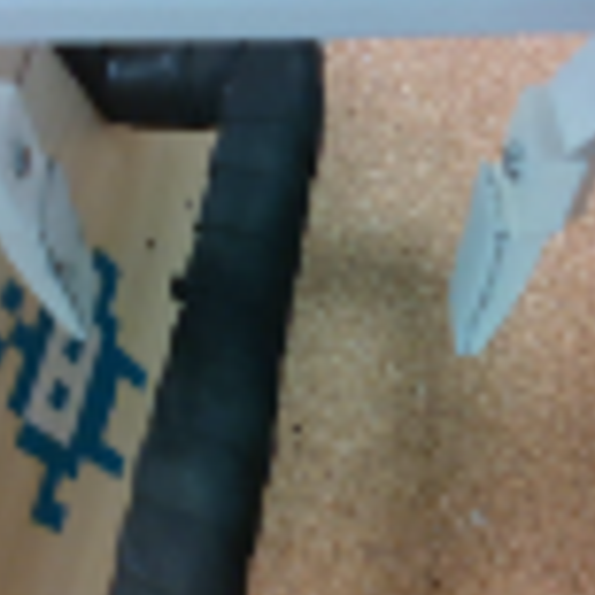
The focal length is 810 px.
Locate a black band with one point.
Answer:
[212,343]

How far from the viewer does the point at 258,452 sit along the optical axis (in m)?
0.189

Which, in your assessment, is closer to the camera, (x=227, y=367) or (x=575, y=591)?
(x=227, y=367)

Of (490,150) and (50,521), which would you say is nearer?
(50,521)

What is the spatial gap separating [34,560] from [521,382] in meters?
0.195

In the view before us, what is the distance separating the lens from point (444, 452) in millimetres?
324

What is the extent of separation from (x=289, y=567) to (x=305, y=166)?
0.170 metres

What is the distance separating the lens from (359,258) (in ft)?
1.240

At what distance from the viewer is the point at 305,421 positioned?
1.137 feet

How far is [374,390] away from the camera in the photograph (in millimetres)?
345

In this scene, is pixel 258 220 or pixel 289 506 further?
pixel 289 506

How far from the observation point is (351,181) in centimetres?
40.0

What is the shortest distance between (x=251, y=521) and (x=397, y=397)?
16.4cm

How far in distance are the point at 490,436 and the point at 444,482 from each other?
0.086 ft

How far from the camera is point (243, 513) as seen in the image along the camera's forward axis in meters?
0.182

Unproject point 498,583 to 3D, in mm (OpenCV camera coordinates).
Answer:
(73, 104, 296)

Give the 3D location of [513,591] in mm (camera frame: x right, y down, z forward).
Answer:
(77, 105, 293)

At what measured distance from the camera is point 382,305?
363 millimetres
